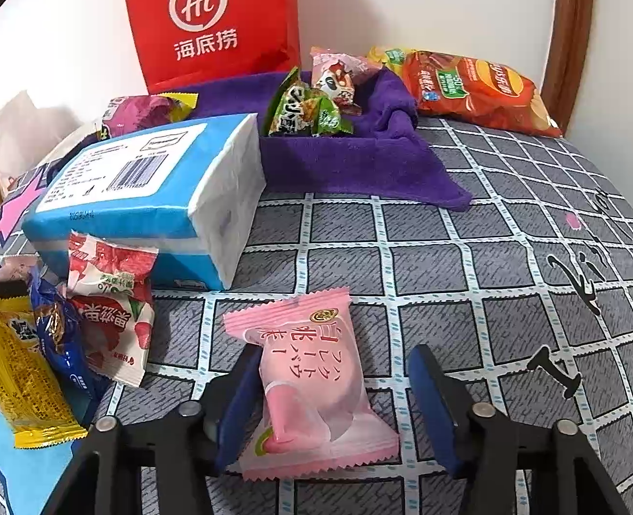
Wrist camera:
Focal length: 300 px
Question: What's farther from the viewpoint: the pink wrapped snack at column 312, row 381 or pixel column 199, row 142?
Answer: Pixel column 199, row 142 is the more distant one.

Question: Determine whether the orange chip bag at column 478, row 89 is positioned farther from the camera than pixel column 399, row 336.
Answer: Yep

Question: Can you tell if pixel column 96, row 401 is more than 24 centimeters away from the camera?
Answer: Nope

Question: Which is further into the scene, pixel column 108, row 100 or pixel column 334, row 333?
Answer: Pixel column 108, row 100, I'd say.

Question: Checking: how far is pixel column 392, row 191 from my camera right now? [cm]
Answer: Approximately 18.5 centimeters.

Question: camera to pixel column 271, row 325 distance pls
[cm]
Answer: About 11.7 centimeters from the camera.

